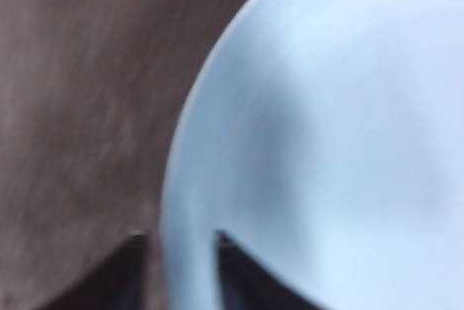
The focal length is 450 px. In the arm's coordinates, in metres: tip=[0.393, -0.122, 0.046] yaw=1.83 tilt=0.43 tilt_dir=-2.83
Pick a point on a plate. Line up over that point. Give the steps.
Plate: pixel (334, 144)
Spot straight below the gripper: (185, 253)
Error right in the picture ~ 0.052 m
Error up in the picture ~ 0.035 m
Picture right, in the arm's axes = (cos(yaw), sin(yaw)) = (cos(1.83), sin(1.83)) = (-0.256, 0.967)
Picture up, in the arm's axes = (-sin(yaw), cos(yaw)) = (-0.967, -0.256)
Move = error right * picture right + error up * picture up = 0.052 * (-0.256, 0.967) + 0.035 * (-0.967, -0.256) = (-0.047, 0.041) m
New position = tip + move = (0.393, -0.122) + (-0.047, 0.041) = (0.346, -0.081) m
Length of the move = sqrt((-0.047)**2 + 0.041**2) = 0.062 m
Lined up to begin with (within 0.02 m)? 0.062 >= 0.02, so no
